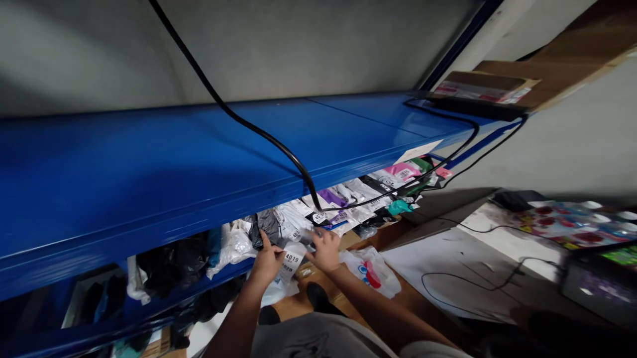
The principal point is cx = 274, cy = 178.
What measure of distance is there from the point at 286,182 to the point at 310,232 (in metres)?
0.382

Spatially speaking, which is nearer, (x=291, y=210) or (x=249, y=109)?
(x=249, y=109)

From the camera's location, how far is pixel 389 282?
121.1cm

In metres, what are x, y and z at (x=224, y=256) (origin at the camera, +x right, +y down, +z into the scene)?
(-0.140, 0.289, 0.436)

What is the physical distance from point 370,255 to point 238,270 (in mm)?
1329

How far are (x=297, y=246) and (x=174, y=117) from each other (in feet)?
1.698

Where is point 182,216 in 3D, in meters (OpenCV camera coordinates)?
(-0.077, 0.041, 0.130)

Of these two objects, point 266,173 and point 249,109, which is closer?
point 266,173

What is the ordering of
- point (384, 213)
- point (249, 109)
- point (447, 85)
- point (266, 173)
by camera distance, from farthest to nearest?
point (384, 213) > point (447, 85) > point (249, 109) > point (266, 173)

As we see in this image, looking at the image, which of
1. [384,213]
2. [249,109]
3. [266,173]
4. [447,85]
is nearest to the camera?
[266,173]

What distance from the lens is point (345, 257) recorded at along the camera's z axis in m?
1.274

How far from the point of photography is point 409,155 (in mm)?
272

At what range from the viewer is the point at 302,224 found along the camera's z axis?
0.502 meters

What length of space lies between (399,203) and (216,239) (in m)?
0.989

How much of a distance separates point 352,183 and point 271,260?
47.4 cm

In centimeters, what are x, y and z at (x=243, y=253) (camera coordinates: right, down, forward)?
(-9.0, 28.4, 44.7)

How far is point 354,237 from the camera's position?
3.431 ft

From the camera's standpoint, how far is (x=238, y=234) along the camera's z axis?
18.53 inches

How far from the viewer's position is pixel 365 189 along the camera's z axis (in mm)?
614

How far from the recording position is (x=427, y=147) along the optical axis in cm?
27.9

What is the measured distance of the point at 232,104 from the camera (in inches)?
16.53

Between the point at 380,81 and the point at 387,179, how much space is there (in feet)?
1.754

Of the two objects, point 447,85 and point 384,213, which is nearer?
point 447,85
